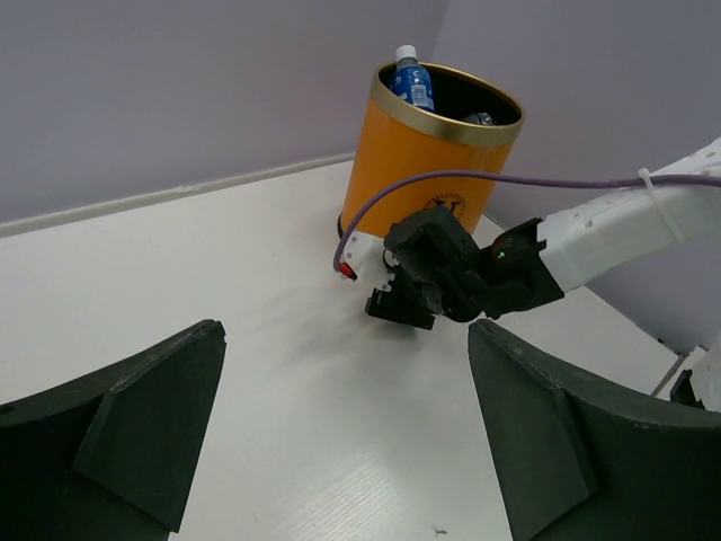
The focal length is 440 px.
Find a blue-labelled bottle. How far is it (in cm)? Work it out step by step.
Location: (411, 87)
Edge pixels: (393, 78), (429, 78)
Size in the image = 429 - 393 = 36 px
True size ~ 5.1 cm
Distance from the camera = focal length * true size / size in the image = 440 * 5.1 / 36 = 62.3 cm
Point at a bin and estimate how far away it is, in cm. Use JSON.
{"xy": [407, 140], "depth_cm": 56.6}
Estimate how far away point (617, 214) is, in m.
0.362
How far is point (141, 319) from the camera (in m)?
0.542
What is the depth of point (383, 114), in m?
0.575
